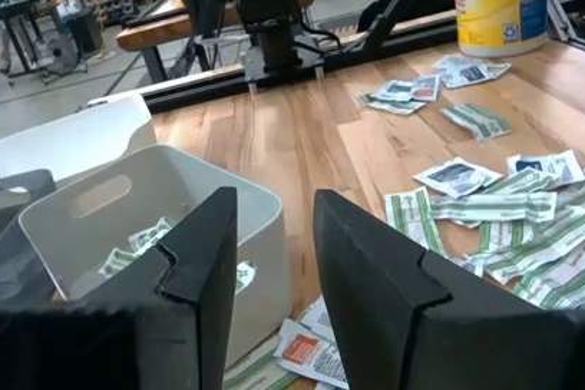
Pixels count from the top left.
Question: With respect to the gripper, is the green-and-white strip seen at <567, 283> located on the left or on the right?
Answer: Right

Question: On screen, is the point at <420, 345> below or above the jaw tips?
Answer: Below

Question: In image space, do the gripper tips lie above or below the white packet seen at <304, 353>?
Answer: Above

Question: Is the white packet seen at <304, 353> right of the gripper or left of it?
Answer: Right

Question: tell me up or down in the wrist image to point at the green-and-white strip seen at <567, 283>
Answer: Down

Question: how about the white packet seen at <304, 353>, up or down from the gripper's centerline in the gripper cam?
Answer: Down

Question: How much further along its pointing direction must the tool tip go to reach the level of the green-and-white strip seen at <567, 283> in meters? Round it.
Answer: About 0.12 metres

